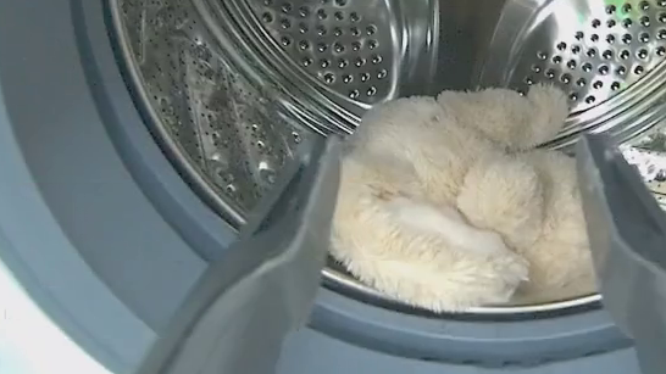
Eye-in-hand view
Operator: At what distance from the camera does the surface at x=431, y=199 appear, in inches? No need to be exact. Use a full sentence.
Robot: In camera coordinates, the surface at x=431, y=199 has a depth of 14 inches.
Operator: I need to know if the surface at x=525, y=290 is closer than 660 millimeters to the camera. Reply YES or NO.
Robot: YES.
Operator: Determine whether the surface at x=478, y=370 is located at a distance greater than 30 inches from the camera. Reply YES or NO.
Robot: NO.
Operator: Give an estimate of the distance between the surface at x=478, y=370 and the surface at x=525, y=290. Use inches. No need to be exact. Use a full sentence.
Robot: The distance of the surface at x=478, y=370 from the surface at x=525, y=290 is about 3 inches.
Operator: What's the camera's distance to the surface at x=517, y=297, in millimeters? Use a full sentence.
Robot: The surface at x=517, y=297 appears at a camera distance of 331 millimeters.
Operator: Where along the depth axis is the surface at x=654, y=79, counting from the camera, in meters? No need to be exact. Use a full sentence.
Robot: The estimated depth of the surface at x=654, y=79 from the camera is 0.52 meters.
